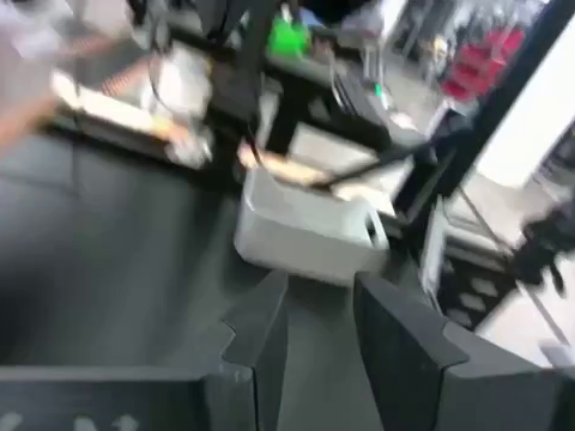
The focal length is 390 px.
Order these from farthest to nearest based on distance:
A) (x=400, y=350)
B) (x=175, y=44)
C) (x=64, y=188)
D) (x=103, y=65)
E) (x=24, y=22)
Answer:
(x=103, y=65), (x=175, y=44), (x=64, y=188), (x=24, y=22), (x=400, y=350)

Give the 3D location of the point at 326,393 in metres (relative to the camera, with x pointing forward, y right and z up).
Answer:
(0.384, 0.039, -0.178)

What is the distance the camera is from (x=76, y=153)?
0.570 m

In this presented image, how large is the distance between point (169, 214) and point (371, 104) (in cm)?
78.5

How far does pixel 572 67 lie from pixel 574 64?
0.108 feet

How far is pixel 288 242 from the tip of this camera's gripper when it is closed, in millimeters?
377

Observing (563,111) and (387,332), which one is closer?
(387,332)

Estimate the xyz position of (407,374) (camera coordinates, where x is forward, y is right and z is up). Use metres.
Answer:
(0.070, 0.022, -0.029)

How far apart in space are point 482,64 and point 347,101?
418.9 centimetres

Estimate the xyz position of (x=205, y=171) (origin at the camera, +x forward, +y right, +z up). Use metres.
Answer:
(0.637, -0.135, 0.071)

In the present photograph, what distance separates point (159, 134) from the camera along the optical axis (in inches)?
26.74

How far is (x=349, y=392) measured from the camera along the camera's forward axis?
0.395 metres

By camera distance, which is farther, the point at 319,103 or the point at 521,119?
the point at 521,119

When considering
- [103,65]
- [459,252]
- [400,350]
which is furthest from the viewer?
[103,65]

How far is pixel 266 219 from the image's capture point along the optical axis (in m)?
0.468

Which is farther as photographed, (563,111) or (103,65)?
(563,111)

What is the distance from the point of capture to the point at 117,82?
9.225 feet

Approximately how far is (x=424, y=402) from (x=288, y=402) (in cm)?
33.2

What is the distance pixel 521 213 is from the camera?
137.83 inches

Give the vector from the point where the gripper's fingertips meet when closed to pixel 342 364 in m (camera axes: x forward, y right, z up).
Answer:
(0.311, 0.049, -0.143)

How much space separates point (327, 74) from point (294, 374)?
0.786 m

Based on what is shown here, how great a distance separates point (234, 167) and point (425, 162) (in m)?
0.325

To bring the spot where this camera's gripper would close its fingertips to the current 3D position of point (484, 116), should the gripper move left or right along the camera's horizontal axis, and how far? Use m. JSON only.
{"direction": "right", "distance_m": 0.282}

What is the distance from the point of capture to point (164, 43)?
0.966m

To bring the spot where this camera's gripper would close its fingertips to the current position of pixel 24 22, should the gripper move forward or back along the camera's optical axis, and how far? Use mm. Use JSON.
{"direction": "forward", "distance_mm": 194}

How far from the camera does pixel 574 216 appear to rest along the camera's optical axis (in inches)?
24.88

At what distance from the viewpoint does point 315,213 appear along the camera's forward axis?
0.612 meters
